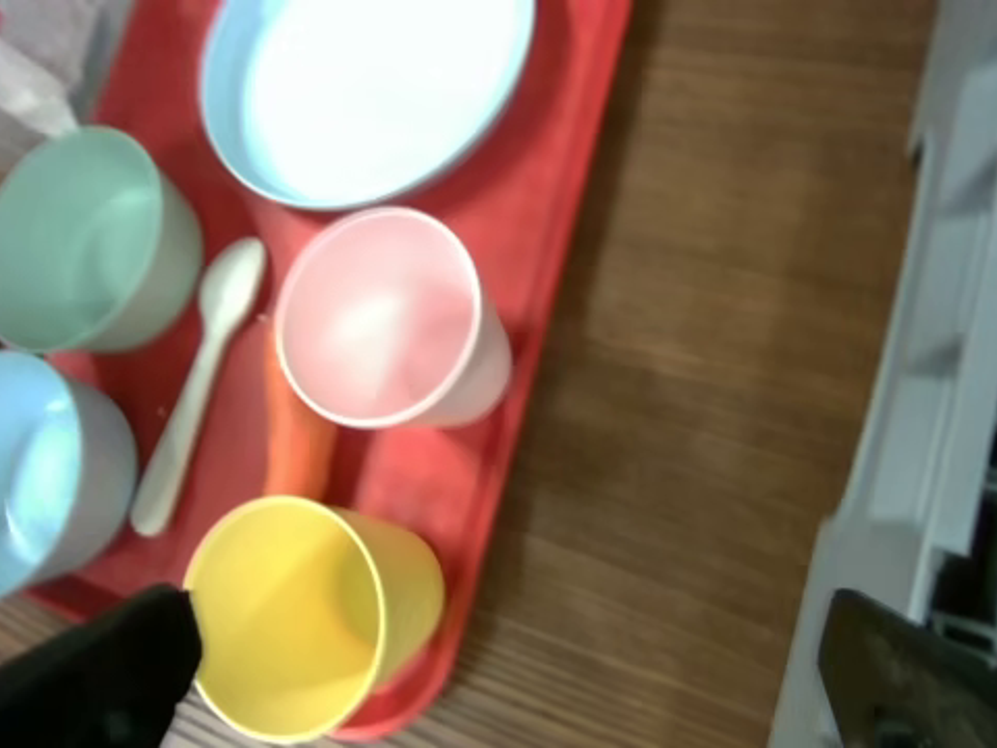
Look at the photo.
nearest to tool tip (the yellow cup seen at x=312, y=580 vs the blue bowl seen at x=13, y=487): The yellow cup.
gripper tip distance to the red tray seen at x=418, y=476: 21 cm.
the pink cup seen at x=391, y=331 left/right of gripper: Left.
remaining stroke from the gripper tips to the pink cup seen at x=391, y=331: 21 cm.
